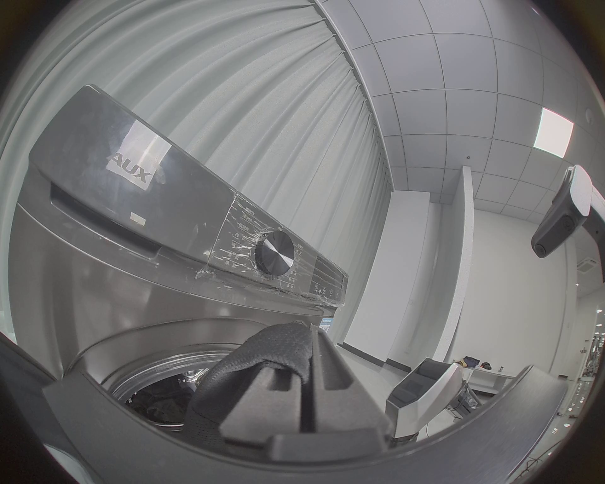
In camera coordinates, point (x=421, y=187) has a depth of 2.42 metres.
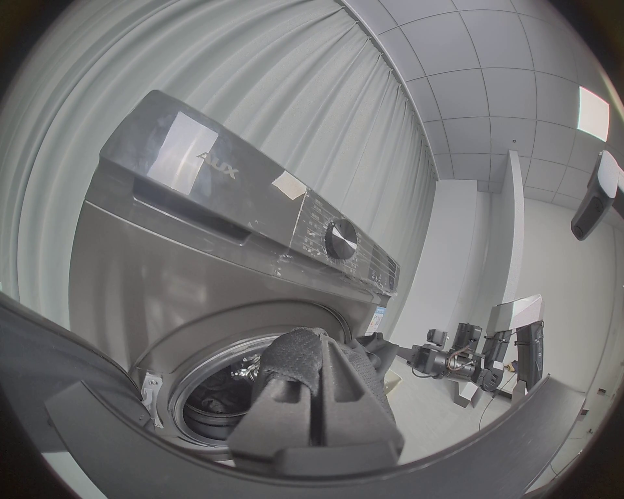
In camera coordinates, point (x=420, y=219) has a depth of 2.05 metres.
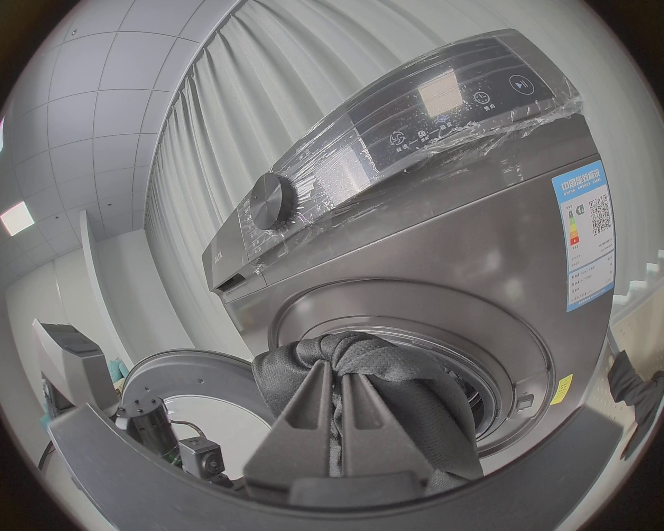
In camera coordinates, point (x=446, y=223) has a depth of 0.11 metres.
